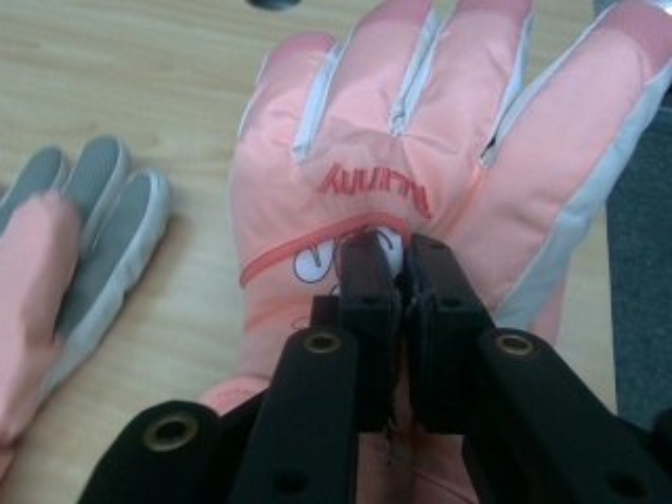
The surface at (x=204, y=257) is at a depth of 247 mm.
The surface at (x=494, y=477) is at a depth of 68 mm.
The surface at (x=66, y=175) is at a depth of 249 mm.
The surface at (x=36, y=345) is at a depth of 184 mm.
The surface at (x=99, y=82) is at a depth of 308 mm.
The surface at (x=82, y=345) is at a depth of 207 mm.
